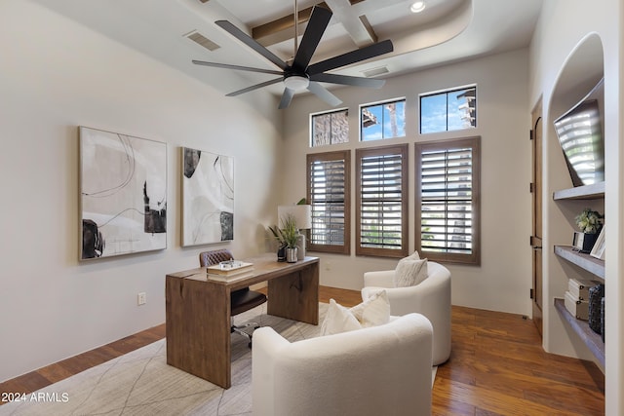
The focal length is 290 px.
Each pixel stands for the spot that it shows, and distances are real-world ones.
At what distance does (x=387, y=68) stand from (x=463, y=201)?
2.10m

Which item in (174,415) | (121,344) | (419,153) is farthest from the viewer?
(419,153)

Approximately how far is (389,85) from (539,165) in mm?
2285

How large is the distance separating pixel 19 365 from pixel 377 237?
406 centimetres

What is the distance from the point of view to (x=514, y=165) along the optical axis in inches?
143

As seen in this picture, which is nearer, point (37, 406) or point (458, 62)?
point (37, 406)

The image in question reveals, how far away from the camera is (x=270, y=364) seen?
1.35 m

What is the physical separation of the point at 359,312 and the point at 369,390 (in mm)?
385

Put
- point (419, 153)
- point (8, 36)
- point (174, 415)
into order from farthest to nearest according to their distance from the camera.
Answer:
point (419, 153)
point (8, 36)
point (174, 415)

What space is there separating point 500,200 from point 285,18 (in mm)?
3484

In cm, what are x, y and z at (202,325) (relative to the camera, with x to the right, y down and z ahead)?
(-83, 89, 220)

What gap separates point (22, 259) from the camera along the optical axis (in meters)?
2.29

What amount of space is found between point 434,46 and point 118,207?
3.94 meters

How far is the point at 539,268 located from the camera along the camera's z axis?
3.11 meters

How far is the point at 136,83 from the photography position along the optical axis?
10.1 feet

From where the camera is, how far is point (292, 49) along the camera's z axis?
3984 millimetres

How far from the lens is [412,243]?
4.22 meters

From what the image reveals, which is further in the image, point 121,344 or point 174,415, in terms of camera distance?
point 121,344

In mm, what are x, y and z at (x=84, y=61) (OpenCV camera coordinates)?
(-2081, -1337, 2658)

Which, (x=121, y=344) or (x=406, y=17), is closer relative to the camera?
(x=121, y=344)

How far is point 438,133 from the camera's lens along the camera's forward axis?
4.05 meters

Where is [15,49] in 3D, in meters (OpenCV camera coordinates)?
(-2.30, -1.23, 2.25)

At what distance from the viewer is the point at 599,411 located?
190cm
